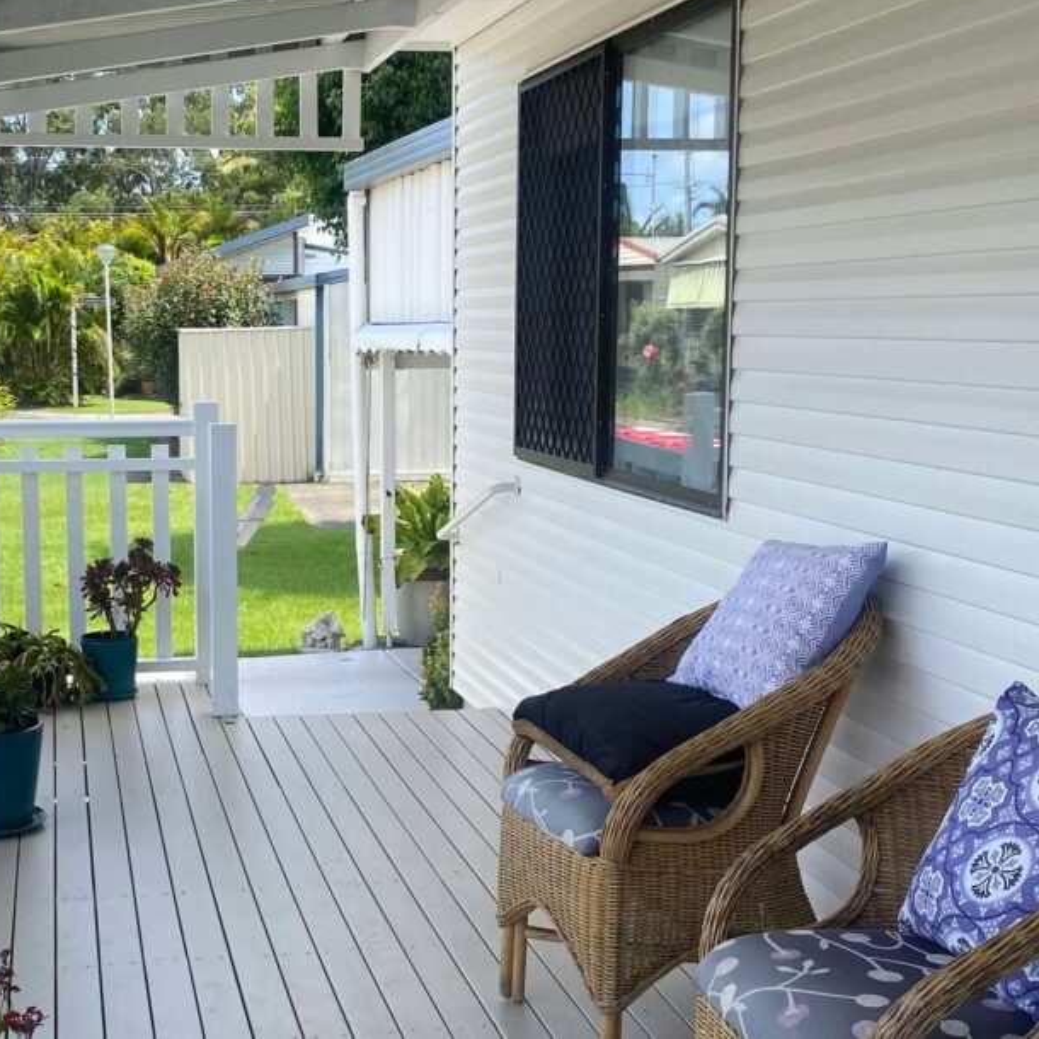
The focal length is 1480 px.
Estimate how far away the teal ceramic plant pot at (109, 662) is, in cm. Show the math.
Endpoints: (109, 631), (109, 701)
Physical size ≈ 27.3 cm
Apparent size = 701 - 631 = 70 px
Depth = focal length · physical size / apparent size = 1480 · 27.3 / 70 = 577.2 cm
